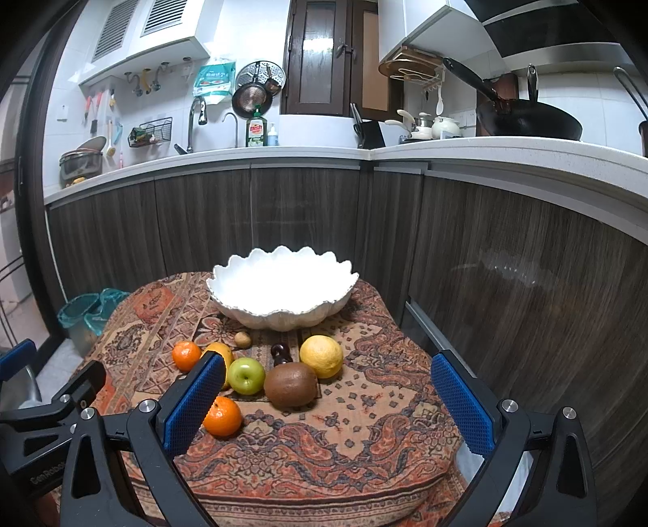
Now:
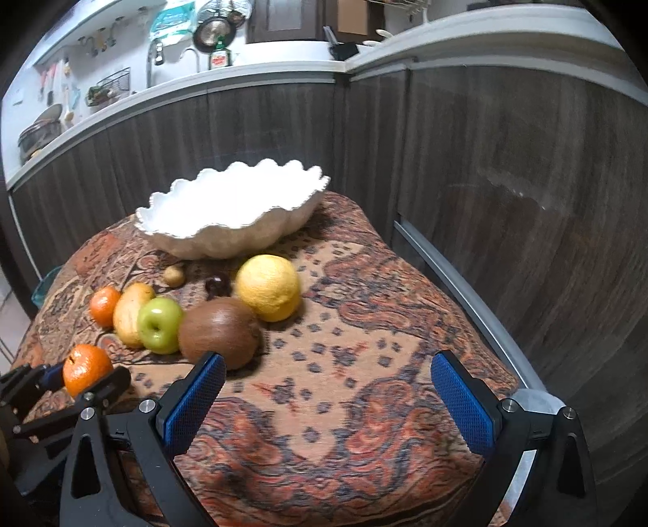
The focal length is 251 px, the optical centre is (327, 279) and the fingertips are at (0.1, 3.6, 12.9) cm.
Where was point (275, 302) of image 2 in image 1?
[328, 366]
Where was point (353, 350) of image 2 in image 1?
[374, 397]
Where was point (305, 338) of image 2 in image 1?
[344, 389]
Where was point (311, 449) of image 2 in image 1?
[349, 451]
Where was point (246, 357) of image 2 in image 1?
[309, 399]
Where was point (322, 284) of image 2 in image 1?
[354, 355]
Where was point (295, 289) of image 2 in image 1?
[340, 359]
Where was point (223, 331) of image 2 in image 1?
[300, 382]
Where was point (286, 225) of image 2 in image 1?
[329, 312]
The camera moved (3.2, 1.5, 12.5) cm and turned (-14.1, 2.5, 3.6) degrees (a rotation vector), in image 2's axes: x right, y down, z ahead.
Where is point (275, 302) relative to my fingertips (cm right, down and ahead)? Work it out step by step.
In image 1: (328, 366)
Lens distortion: small
Without the rotation = (328, 366) rotated by (14.1, -2.5, -3.6) degrees = (321, 301)
Shift in x = 321 − 275 = 46 px
Pixels from centre = 321 − 327 = -6 px
Depth = (focal length × move right − pixels from centre × move ahead) / shift = (251 × 3.2 − (-6) × 12.5) / 46 = (803.2 − (-75)) / 46 = 878.2 / 46 = 19.1 cm
Right of the camera = (x − centre x) × depth / focal length = (275 − 327) × 19.1 / 251 = -4.0 cm
Down from the camera = (y − centre y) × depth / focal length = (302 − 279) × 19.1 / 251 = 1.8 cm
From the fingertips = (right, down, depth) − fingertips = (-4.0, 1.8, 19.1) − (0.1, 3.6, 12.9) = (-4.1, -1.8, 6.2) cm
Would the fingertips close on that exact spot? no
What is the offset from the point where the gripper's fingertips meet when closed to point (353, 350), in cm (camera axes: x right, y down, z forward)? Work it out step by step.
In image 1: (374, 397)
Lens distortion: too large to triangulate
Estimated depth ≈ 19.0 cm
Right of the camera ≈ 2.0 cm
Down from the camera ≈ 5.6 cm
From the fingertips = (right, down, depth) − fingertips = (2.0, 5.6, 19.0) − (0.1, 3.6, 12.9) = (1.9, 2.0, 6.1) cm
Would the fingertips close on that exact spot? no
